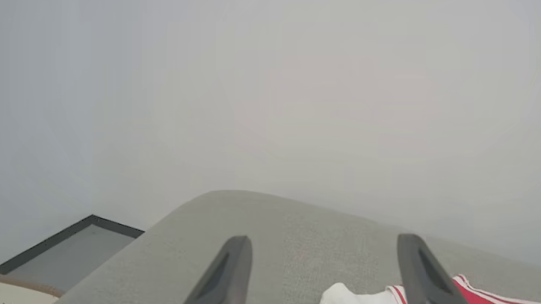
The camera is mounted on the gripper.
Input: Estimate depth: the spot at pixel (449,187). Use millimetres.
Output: 693 mm
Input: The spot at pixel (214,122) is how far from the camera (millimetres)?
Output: 855 mm
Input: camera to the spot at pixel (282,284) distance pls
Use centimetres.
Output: 37.2 cm
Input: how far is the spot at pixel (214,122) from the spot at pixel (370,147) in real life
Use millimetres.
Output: 351 mm
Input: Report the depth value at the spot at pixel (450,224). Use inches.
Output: 28.1 in
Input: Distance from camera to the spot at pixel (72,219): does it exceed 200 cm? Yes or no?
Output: no
